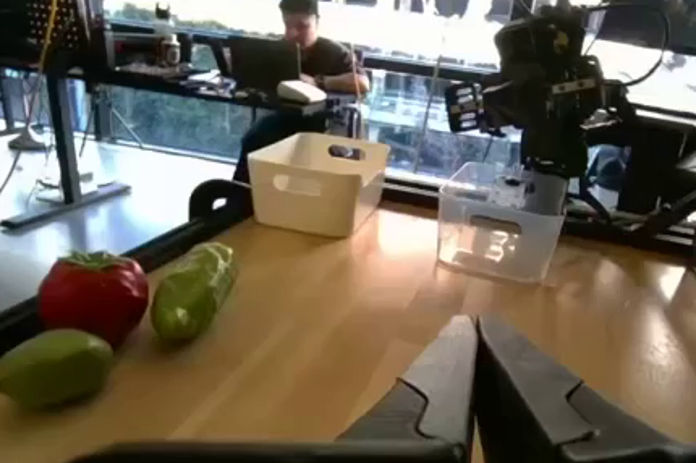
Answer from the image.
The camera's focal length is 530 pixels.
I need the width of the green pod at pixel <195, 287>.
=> 4.4 centimeters
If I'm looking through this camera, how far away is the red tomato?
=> 35.5 centimeters
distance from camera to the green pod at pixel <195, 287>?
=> 39.7 centimeters
